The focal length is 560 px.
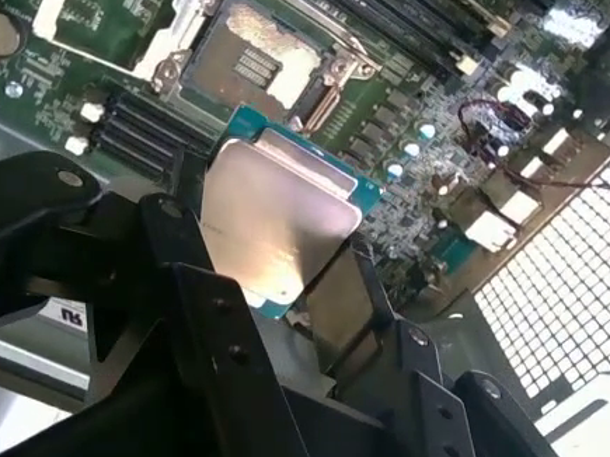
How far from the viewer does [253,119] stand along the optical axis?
5.25 inches

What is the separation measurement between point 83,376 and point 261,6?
0.603ft

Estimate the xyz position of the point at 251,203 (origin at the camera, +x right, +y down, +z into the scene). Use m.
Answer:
(-0.014, -0.006, 0.141)

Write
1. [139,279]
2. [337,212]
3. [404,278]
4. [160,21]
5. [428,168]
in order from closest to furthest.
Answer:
[139,279] < [337,212] < [160,21] < [428,168] < [404,278]

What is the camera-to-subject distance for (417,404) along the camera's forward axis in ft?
0.300

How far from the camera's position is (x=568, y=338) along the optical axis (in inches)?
9.98

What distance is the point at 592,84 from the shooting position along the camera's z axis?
0.294 metres

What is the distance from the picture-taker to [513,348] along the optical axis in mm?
276

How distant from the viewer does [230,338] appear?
0.080 metres

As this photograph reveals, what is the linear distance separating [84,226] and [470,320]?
0.829 ft

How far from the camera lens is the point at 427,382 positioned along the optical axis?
0.099m

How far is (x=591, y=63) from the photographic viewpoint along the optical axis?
29.4 cm

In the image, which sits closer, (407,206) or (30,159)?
(30,159)

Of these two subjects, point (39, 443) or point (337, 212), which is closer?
point (39, 443)

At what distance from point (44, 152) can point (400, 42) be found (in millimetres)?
209

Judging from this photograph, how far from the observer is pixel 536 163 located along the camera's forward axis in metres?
0.303

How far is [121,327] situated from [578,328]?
0.215 metres

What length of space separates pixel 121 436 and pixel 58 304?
159 millimetres

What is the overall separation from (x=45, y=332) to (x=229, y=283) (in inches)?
4.96

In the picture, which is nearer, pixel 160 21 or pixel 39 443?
pixel 39 443

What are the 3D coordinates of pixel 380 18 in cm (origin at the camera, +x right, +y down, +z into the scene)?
(3.5, -10.0, 26.9)

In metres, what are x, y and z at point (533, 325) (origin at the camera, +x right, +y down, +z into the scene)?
(0.108, 0.046, 0.272)

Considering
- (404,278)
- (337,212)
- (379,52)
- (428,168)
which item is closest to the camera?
(337,212)
